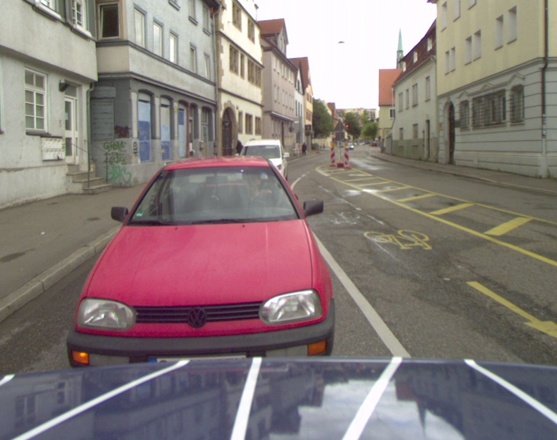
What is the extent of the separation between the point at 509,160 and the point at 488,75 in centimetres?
439

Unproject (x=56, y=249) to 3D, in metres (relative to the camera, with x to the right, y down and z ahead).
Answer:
(-3.42, 0.43, 6.30)

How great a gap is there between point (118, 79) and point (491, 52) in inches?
657

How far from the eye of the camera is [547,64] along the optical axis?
15219 mm

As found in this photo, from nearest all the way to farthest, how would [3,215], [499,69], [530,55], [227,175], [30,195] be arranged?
1. [227,175]
2. [3,215]
3. [30,195]
4. [530,55]
5. [499,69]

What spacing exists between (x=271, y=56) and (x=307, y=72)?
24243mm

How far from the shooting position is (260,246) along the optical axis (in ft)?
10.6

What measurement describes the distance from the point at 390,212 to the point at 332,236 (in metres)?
2.95

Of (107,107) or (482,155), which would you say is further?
(482,155)

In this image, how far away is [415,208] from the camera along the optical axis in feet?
34.4

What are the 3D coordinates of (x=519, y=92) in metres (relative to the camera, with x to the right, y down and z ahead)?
(10.07, -5.41, 17.31)

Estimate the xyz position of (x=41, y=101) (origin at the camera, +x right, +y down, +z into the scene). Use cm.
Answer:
(-636, -313, 1033)

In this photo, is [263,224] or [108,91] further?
[108,91]

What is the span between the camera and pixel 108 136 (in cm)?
1380

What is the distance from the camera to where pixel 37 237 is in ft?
23.5

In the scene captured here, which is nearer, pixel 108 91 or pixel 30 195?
pixel 30 195

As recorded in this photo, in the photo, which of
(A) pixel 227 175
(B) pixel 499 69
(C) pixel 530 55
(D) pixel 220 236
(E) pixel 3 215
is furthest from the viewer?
(B) pixel 499 69

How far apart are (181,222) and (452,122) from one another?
2525 cm

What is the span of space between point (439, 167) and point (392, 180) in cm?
786

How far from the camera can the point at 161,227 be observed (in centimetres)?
462

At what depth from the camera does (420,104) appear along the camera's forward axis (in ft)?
103

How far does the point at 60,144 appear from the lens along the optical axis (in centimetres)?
1116

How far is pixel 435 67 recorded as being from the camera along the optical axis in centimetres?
2732
